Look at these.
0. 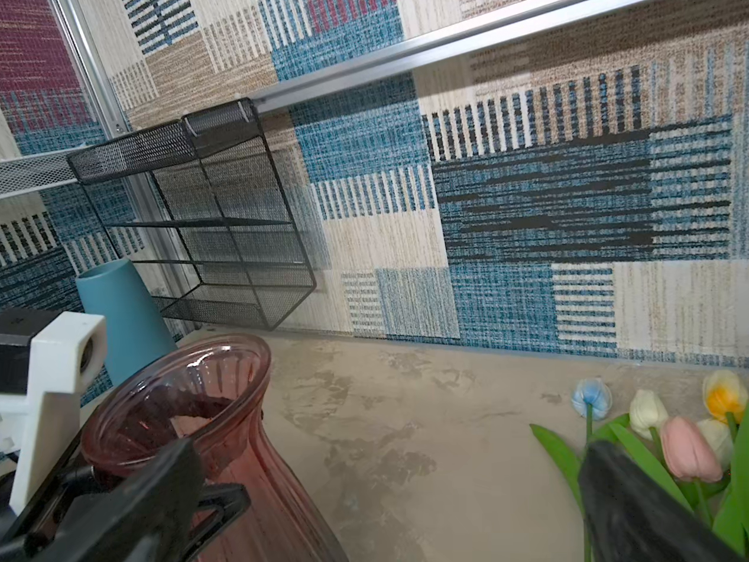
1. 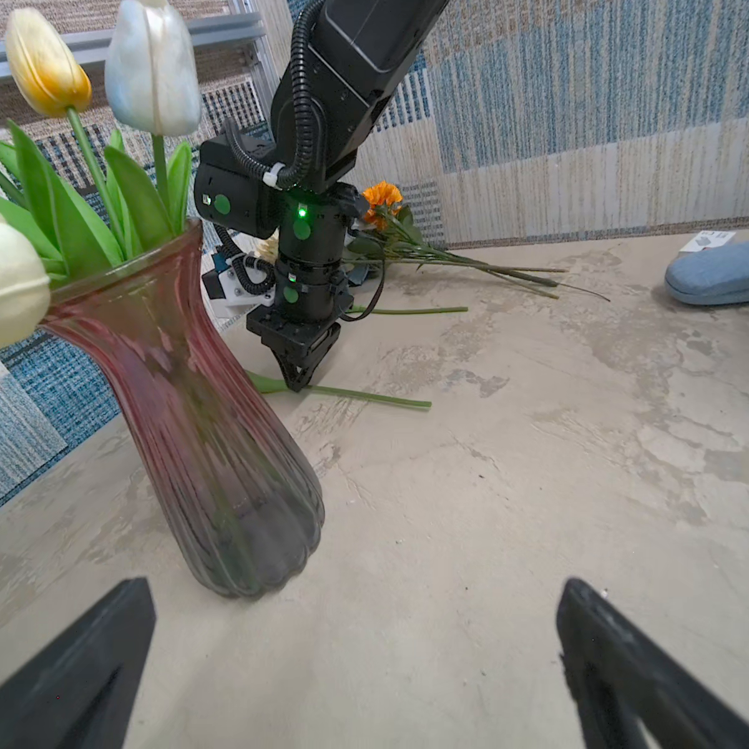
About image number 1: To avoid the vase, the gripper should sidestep right.
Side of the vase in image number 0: left.
